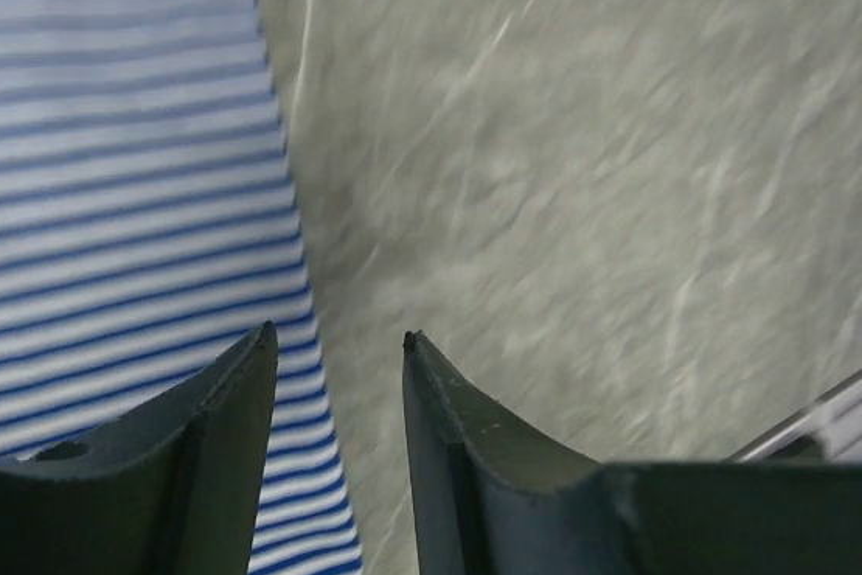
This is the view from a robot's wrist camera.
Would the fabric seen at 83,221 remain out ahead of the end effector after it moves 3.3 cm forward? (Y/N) Y
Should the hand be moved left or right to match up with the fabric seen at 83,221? left
